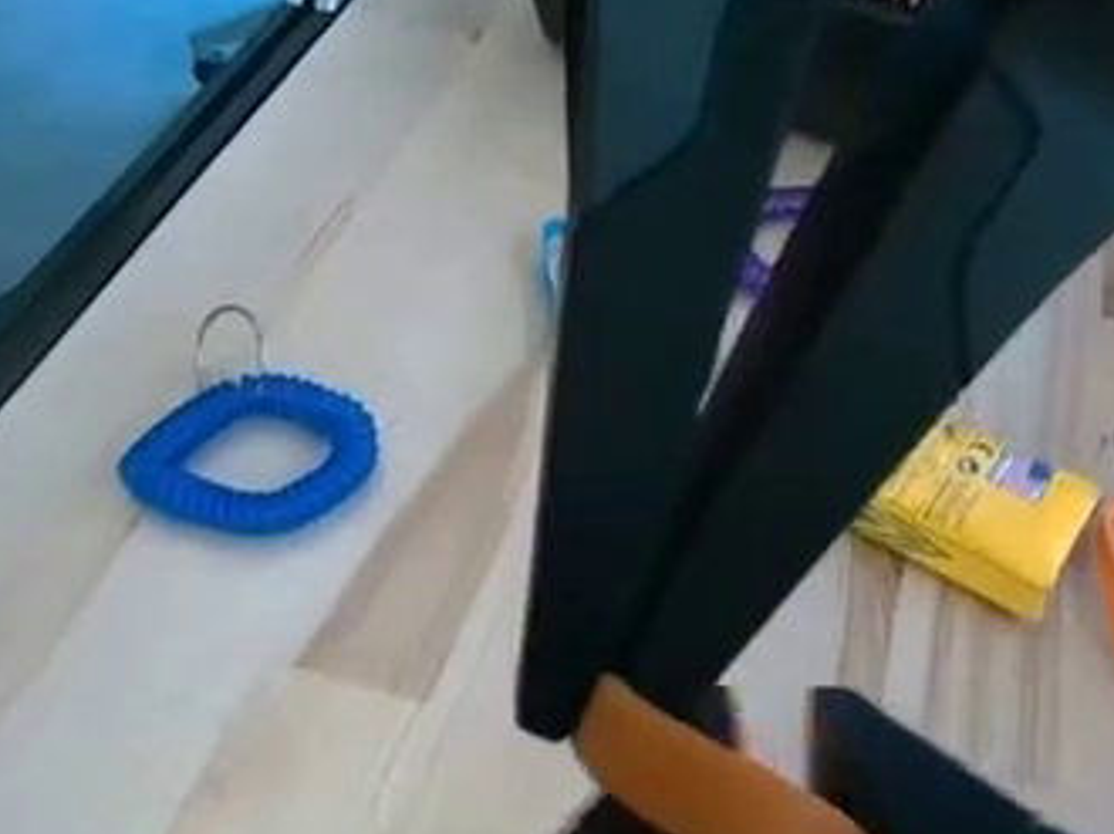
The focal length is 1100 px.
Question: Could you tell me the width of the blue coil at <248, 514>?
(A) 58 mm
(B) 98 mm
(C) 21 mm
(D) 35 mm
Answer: (A)

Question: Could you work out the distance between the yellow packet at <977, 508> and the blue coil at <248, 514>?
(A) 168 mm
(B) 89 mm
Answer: (A)

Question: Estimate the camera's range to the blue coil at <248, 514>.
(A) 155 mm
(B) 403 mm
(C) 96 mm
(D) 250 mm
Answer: (D)

